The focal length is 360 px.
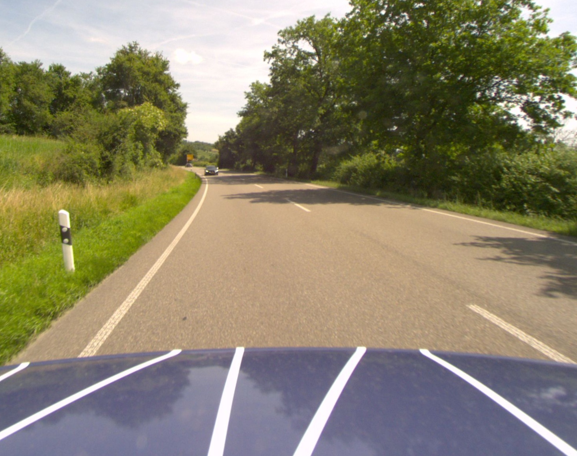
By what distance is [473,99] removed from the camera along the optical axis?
14.9 meters

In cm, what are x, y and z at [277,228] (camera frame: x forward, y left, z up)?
(948, 35, 3)

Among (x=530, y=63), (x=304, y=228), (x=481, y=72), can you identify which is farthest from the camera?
(x=481, y=72)

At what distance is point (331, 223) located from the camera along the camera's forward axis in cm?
1016

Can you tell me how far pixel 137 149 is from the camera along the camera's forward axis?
81.1 feet

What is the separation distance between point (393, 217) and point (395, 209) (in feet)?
6.03

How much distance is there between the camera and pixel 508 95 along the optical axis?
1576cm

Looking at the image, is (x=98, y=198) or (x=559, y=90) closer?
(x=98, y=198)

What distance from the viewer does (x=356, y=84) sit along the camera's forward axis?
17.5 m

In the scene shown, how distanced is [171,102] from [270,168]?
2279 centimetres

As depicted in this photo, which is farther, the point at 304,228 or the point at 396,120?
the point at 396,120

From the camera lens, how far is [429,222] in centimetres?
1035

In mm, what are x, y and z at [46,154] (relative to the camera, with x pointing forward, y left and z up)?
(16253, 12225, 3570)

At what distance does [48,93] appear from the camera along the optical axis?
1547 inches

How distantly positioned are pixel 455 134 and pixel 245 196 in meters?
9.79

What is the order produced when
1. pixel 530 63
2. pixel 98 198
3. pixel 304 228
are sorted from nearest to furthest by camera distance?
pixel 304 228 → pixel 98 198 → pixel 530 63

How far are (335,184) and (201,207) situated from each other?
1138 centimetres

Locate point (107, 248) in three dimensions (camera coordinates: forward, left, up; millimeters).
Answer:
(6489, 3421, -390)

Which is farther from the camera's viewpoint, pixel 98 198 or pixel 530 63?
pixel 530 63

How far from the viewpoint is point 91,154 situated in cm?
1606

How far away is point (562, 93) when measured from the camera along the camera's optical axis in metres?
15.7

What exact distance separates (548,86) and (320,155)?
27.2m

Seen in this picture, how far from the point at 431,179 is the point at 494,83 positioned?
203 inches
